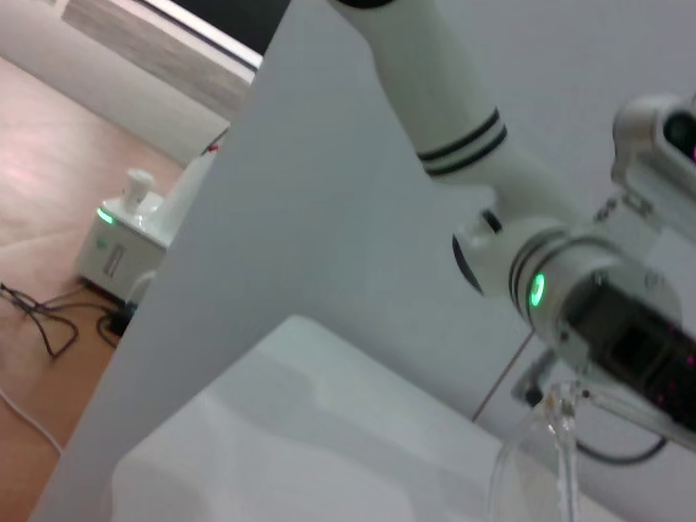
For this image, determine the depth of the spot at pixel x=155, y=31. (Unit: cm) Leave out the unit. 437.4
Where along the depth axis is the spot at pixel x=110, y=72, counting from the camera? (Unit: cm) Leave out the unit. 404.1
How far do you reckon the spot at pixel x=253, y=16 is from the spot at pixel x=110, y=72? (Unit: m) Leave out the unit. 1.004
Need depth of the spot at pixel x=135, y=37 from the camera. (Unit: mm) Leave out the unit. 4394
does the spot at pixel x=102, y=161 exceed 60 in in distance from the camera Yes
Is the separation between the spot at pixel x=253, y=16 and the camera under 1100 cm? Yes
